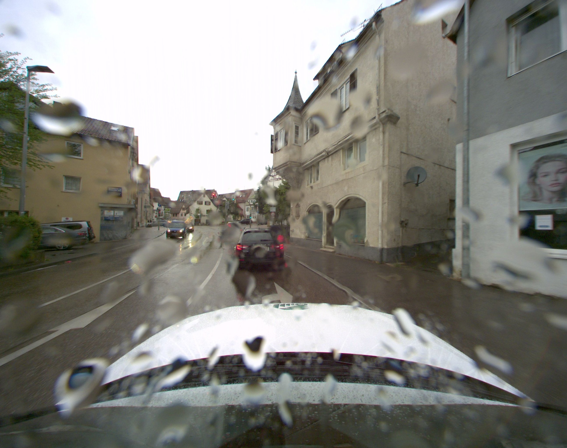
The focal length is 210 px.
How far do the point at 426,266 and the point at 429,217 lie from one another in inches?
126

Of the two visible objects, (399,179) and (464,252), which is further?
(399,179)

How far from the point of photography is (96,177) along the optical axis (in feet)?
59.7

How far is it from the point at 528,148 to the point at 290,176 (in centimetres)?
1177

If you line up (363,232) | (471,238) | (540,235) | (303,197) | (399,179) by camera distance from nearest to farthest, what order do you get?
(540,235), (471,238), (399,179), (363,232), (303,197)

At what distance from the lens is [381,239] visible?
8.05 metres

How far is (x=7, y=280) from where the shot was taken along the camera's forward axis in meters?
7.33

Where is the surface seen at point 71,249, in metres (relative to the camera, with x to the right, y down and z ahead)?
(-12.70, 1.56, 12.45)

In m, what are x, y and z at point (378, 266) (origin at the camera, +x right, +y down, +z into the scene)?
(3.24, 1.55, 7.56)

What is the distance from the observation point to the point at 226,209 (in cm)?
5648

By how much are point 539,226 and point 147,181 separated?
224 feet

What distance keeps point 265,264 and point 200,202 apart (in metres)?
71.1

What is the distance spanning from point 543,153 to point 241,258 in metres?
7.60

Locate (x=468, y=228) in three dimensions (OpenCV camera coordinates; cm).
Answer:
(466, 14, 545)

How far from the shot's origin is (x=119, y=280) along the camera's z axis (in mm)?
6008

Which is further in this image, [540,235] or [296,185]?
[296,185]

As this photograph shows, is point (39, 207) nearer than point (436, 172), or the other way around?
point (436, 172)

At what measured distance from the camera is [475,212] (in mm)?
5347

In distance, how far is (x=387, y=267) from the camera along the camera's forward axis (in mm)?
7414

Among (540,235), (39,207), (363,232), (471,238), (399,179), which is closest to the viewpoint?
(540,235)

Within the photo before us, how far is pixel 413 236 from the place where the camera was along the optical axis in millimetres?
8799

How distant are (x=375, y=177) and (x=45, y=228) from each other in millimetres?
13371

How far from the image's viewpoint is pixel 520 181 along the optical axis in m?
4.77
